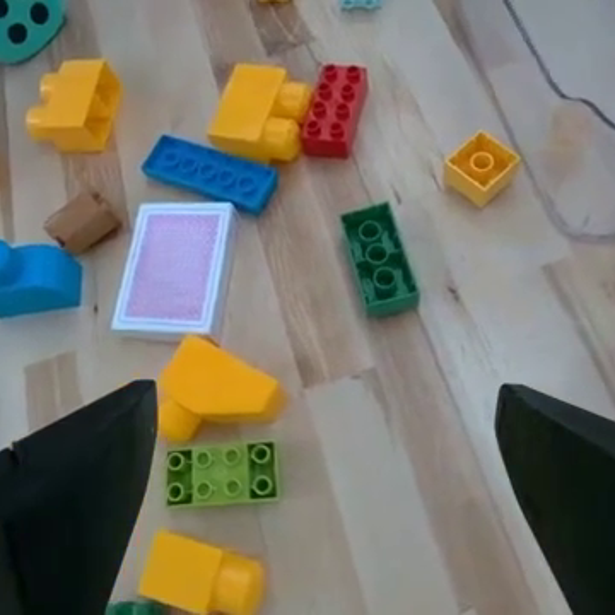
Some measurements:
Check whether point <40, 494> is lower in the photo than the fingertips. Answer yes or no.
yes

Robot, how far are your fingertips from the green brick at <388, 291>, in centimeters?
~22.0 cm

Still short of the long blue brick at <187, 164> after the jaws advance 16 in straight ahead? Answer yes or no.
no

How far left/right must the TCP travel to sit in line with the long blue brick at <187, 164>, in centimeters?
left by 7.6 cm

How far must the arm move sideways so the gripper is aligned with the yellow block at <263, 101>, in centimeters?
left by 2.1 cm

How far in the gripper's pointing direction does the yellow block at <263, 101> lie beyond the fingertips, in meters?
~0.306 m

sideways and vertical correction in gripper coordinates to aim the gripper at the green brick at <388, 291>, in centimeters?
right by 5.3 cm; down by 4.7 cm

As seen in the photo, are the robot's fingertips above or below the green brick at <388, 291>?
below

